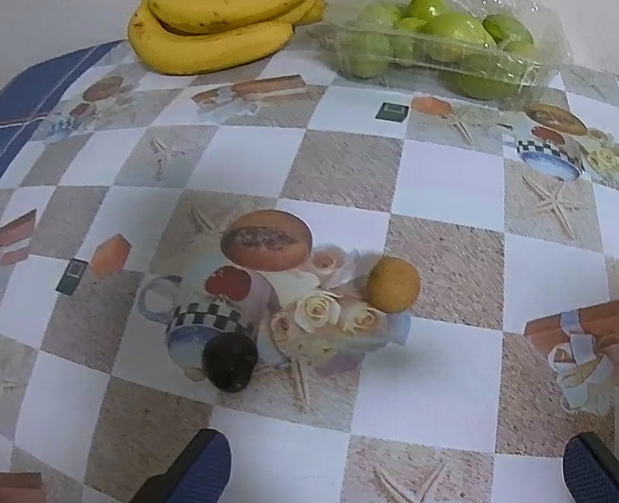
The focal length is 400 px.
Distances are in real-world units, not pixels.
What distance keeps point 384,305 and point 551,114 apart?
23.0 centimetres

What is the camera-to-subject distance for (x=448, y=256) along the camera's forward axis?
8.18 inches

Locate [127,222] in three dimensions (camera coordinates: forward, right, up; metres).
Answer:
(0.251, -0.123, 0.023)

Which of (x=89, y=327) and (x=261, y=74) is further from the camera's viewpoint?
(x=261, y=74)

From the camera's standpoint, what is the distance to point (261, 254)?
0.731 ft

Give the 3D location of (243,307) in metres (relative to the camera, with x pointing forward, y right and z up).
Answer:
(0.206, -0.035, -0.028)

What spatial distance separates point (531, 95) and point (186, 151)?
0.878 ft

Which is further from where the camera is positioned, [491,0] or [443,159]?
[491,0]

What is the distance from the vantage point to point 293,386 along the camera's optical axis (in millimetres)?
181

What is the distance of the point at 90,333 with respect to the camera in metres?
0.211

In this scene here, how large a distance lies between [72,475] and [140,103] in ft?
0.988

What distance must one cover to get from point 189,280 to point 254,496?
119 millimetres

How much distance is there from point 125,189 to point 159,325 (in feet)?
0.384

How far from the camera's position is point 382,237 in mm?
219

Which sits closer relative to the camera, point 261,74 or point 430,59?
point 430,59

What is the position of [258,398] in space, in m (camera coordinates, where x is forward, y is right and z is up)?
(0.180, -0.026, -0.068)

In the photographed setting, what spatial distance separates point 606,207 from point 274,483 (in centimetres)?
26.1

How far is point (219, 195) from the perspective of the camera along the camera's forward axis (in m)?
0.250

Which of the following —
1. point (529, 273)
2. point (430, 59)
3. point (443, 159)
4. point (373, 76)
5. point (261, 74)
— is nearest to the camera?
point (529, 273)

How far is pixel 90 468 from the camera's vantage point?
16.8cm

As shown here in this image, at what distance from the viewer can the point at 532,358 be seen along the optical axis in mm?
170

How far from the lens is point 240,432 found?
17.1 cm

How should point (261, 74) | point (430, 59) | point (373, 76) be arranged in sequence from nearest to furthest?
point (430, 59) → point (373, 76) → point (261, 74)
